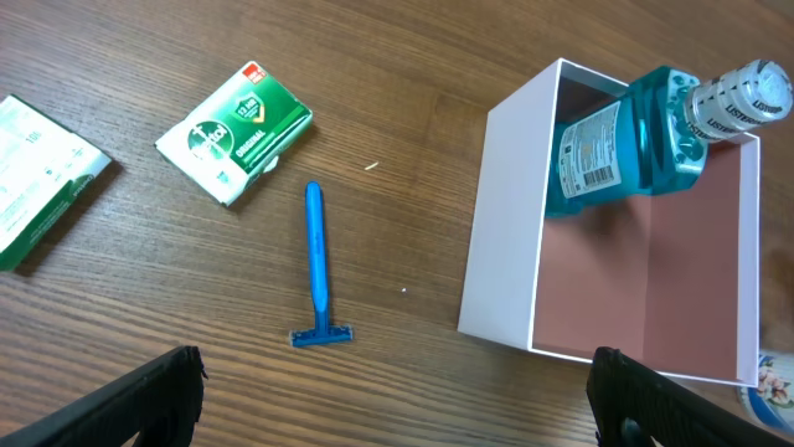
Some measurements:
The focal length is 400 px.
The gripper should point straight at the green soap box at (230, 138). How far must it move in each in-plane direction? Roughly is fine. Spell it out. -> Left four inches; up zero inches.
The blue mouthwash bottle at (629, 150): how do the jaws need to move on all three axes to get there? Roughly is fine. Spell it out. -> Right six inches; up zero inches; forward seven inches.
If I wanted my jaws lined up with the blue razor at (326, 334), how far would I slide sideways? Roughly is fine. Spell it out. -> Left two inches.
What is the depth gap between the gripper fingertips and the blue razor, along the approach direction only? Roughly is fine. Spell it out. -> Six inches.
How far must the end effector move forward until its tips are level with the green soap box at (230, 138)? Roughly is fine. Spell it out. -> Seven inches.
